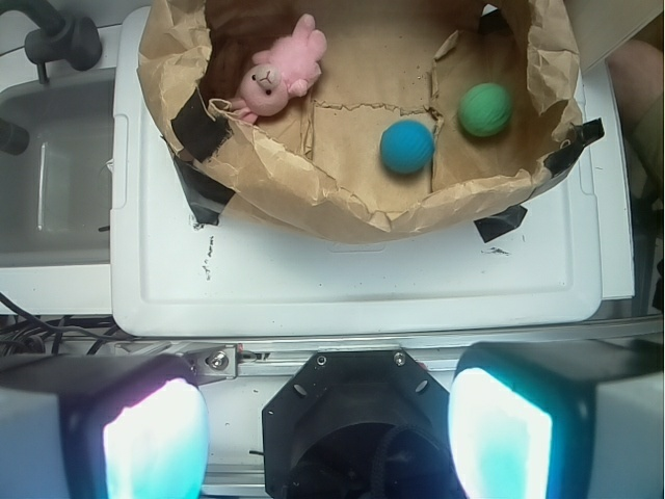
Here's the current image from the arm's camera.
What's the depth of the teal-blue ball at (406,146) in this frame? approx. 26.4cm
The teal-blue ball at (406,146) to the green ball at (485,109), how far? approx. 6.7cm
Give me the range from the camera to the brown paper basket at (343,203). approx. 15.8cm
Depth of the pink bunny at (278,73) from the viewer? approx. 25.9cm
